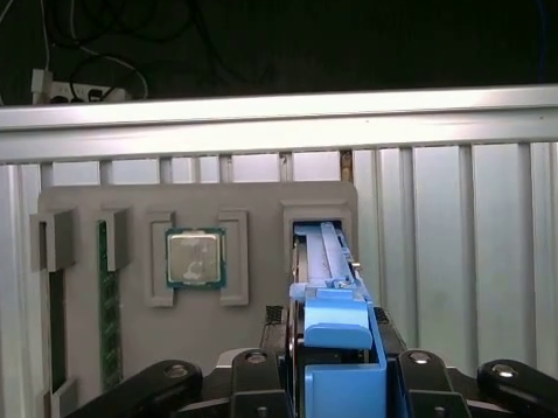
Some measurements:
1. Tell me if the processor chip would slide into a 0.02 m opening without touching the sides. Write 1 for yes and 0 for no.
0
